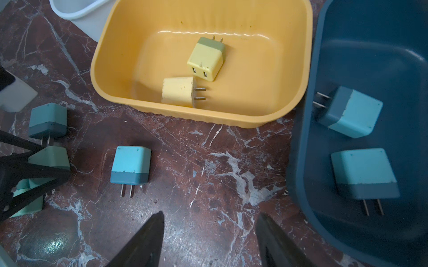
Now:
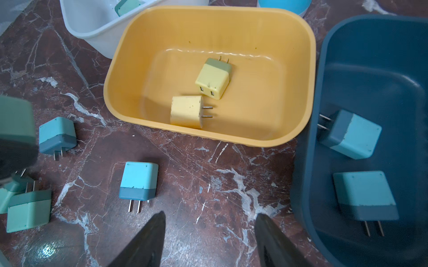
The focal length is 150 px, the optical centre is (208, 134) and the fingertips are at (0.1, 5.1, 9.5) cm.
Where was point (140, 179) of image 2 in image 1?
[131, 163]
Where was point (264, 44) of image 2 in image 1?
[260, 21]
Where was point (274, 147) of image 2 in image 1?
[270, 127]
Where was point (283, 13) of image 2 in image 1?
out of view
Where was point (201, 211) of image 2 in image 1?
[194, 195]
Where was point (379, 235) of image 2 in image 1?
[378, 213]
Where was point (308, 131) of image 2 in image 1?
[303, 108]
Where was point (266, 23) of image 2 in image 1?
out of view
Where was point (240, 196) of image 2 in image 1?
[235, 179]
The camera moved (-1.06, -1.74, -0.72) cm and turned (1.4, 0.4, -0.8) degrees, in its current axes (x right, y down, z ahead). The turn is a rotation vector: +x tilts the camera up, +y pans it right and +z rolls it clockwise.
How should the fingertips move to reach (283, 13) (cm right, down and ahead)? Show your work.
In image 1: out of view, so can't triangulate
Depth ≈ 18.1 cm
Right of the camera ≈ 9.0 cm
Down from the camera ≈ -13.7 cm
From the fingertips = (right, down, depth) - fingertips = (9.0, -13.7, 18.1) - (0.1, 5.1, 9.5) = (8.9, -18.8, 8.6) cm
Between the fingers? no
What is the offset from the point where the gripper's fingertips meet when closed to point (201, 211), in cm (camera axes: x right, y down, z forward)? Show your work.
In image 1: (194, 195)
Lens distortion: small, but non-square pixels can throw off triangulation
Depth ≈ 20.3 cm
Right of the camera ≈ -1.0 cm
Down from the camera ≈ 9.7 cm
From the fingertips = (right, down, depth) - fingertips = (-1.0, 9.7, 20.3) - (0.1, 5.1, 9.5) = (-1.1, 4.6, 10.8) cm
Between the fingers? no
